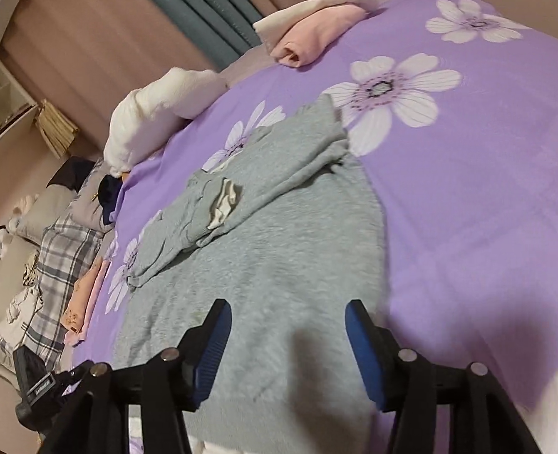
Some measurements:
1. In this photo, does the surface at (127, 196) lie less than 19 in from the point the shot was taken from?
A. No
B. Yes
A. No
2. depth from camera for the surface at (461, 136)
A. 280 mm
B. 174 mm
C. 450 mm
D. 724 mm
B. 174 mm
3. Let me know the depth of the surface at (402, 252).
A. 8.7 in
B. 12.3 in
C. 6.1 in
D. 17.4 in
C. 6.1 in
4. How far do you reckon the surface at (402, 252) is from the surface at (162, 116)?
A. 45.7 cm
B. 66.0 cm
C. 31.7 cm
B. 66.0 cm
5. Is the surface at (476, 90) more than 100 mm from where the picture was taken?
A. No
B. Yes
B. Yes
